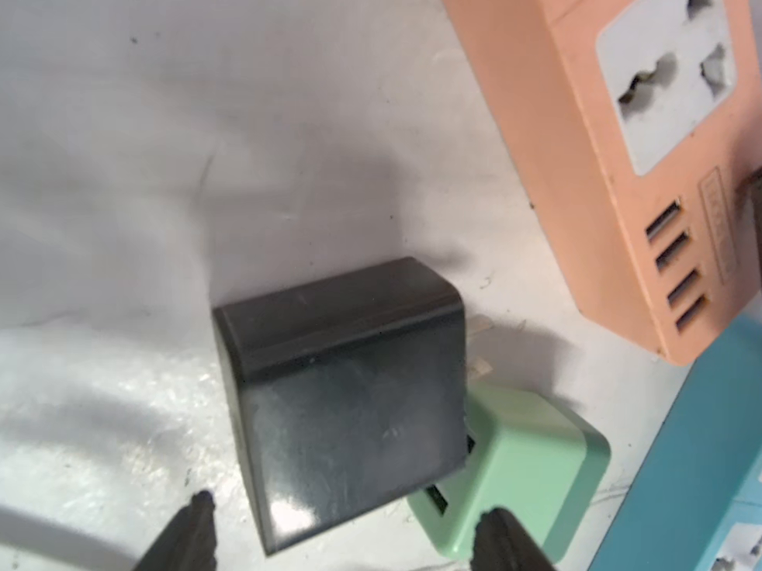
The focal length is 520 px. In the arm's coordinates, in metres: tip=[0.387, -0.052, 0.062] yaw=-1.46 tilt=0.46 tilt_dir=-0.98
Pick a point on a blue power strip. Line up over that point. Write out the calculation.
Blue power strip: pixel (703, 517)
Going straight down, the gripper lands at: (322, 478)
Offset right in the picture ≈ 0.145 m
Offset up in the picture ≈ -0.063 m
Picture right, in the arm's axes = (cos(yaw), sin(yaw)) = (cos(-1.46), sin(-1.46)) = (0.111, -0.994)
Picture up, in the arm's axes = (-sin(yaw), cos(yaw)) = (0.994, 0.111)
Move = offset right × picture right + offset up × picture up = 0.145 × (0.111, -0.994) + (-0.063) × (0.994, 0.111) = (-0.047, -0.151) m
Goal = tip + move = (0.387, -0.052) + (-0.047, -0.151) = (0.340, -0.203) m
Length of the move = √((-0.047)² + (-0.151)²) = 0.158 m
Lined up to begin with (within 0.02 m)? 0.158 ≥ 0.02, so no
